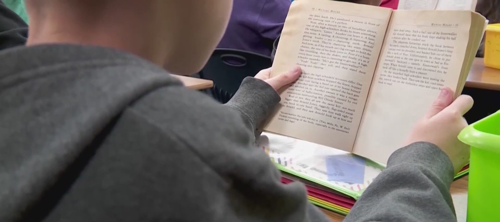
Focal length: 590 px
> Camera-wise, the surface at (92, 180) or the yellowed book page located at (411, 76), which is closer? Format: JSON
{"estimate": "surface at (92, 180)"}
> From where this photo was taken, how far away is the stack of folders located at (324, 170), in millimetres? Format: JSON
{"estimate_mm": 695}
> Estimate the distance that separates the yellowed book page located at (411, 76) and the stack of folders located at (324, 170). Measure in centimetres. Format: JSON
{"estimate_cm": 15.3}
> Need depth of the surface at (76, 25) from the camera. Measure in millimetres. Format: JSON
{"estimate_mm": 461}
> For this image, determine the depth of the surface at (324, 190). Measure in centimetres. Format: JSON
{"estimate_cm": 66.3}
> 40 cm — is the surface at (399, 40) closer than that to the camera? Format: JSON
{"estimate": false}
